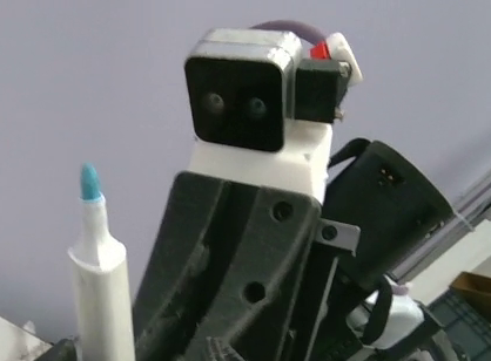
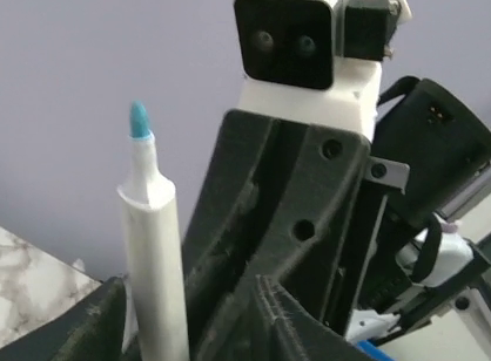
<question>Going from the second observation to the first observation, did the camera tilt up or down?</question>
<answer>up</answer>
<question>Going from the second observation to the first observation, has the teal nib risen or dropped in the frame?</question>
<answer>dropped</answer>
